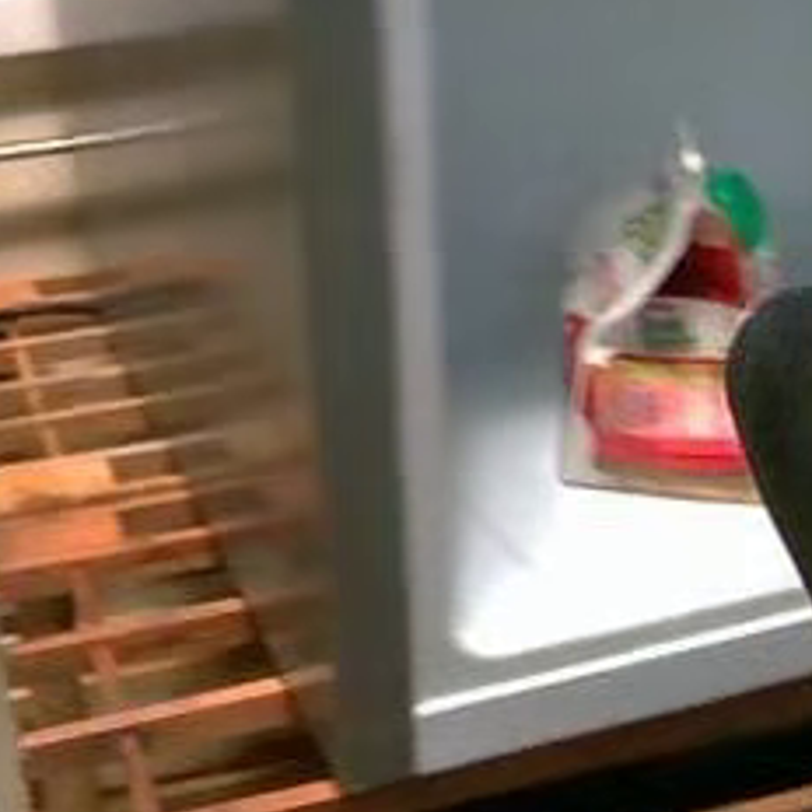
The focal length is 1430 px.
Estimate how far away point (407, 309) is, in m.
0.362
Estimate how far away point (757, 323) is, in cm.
10.0
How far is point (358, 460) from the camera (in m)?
0.375
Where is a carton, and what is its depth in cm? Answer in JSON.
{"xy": [663, 337], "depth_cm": 45.9}
